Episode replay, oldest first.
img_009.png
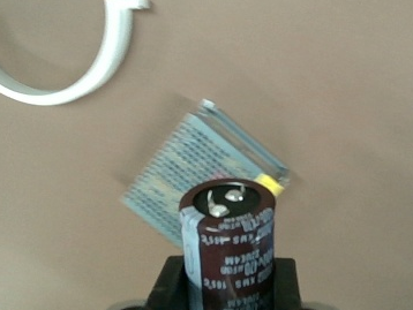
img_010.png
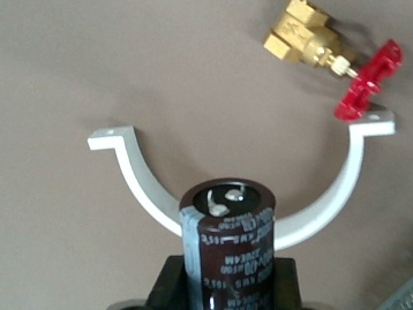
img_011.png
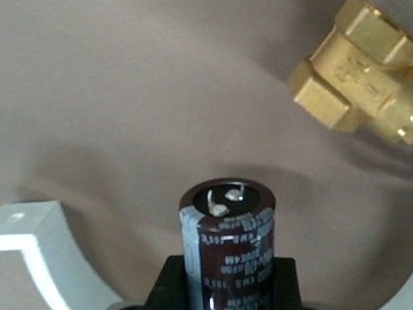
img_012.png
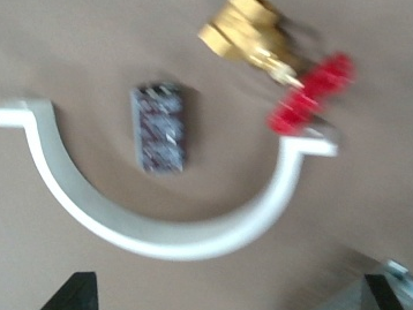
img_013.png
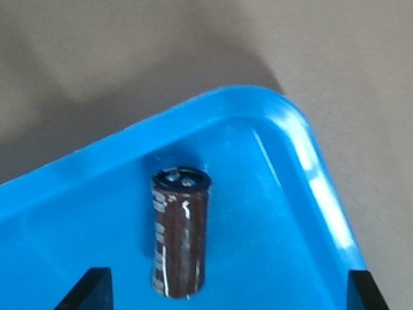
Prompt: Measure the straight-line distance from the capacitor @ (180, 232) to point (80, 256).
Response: 6.8 centimetres.

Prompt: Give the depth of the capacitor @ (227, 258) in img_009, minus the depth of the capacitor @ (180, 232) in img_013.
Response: -8.5 centimetres.

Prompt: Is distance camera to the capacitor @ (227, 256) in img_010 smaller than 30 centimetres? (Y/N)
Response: Y.

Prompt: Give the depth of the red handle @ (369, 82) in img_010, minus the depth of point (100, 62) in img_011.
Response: 5.9 centimetres.

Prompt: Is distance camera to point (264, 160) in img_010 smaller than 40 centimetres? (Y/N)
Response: Y.

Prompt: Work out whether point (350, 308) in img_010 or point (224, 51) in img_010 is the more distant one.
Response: Point (350, 308) in img_010.

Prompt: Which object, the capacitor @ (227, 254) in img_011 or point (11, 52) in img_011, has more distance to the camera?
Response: Point (11, 52) in img_011.

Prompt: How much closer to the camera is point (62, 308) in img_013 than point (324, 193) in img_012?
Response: 14.0 centimetres.

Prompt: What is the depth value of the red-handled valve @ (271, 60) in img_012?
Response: 22.0 centimetres.

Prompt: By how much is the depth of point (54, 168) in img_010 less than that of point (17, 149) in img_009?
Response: 11.7 centimetres.

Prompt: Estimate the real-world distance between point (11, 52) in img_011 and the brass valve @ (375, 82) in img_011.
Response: 12.9 centimetres.

